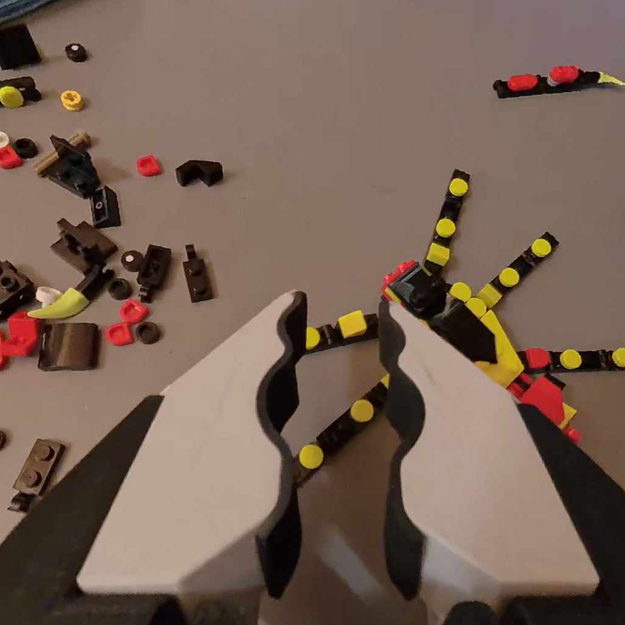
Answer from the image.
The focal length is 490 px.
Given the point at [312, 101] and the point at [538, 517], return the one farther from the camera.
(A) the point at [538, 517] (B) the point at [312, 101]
(B)
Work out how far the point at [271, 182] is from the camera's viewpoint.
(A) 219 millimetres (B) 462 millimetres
(A)
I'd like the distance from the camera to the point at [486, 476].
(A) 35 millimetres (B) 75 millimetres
(B)
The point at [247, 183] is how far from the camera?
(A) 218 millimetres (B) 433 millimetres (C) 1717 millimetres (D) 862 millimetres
(A)
